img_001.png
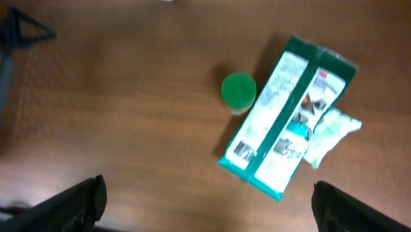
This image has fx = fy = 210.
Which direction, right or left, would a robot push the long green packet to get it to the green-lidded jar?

left

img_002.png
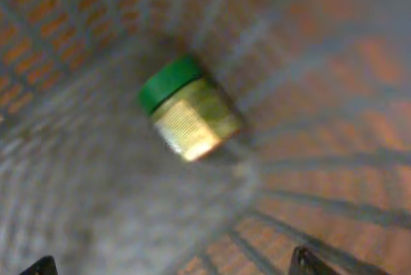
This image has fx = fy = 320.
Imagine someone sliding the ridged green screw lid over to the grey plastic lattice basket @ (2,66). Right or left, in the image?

left

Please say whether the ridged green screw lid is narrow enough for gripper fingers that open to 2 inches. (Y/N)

Y

